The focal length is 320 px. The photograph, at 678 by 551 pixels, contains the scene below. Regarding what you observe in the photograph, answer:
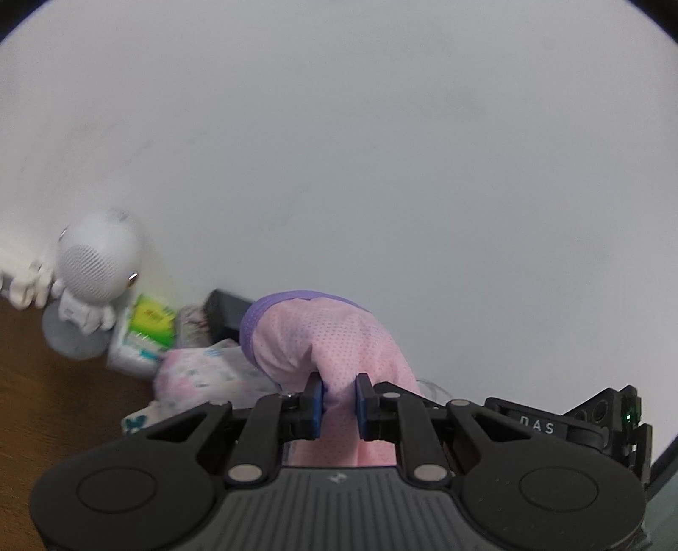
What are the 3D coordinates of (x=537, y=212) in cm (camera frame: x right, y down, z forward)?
(32.8, -15.6, 42.8)

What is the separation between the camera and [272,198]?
28.9cm

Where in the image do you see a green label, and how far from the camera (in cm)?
(145, 330), 26.7 cm

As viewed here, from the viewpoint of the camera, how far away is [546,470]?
2.02 inches

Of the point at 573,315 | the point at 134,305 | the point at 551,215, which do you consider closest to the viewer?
the point at 134,305

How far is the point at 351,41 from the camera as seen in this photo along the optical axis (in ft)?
0.71

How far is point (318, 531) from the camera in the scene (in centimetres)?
4.2

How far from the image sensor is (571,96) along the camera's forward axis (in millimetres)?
312

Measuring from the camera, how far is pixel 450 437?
0.09 meters

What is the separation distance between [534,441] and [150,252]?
0.33 metres

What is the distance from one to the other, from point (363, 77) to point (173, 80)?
0.17 metres

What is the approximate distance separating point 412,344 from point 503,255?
20.9 cm

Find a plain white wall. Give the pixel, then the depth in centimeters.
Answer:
(381, 148), 29.4 centimeters

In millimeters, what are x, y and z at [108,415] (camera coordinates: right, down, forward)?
(-203, 95, 211)

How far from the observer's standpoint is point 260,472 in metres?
0.06

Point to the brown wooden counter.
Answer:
[51,381]

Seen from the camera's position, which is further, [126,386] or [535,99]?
[535,99]

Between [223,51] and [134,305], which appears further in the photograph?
[134,305]

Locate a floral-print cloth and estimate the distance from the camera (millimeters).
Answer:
[203,373], 197 millimeters

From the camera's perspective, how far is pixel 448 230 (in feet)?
1.27

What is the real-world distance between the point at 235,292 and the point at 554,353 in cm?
93.5
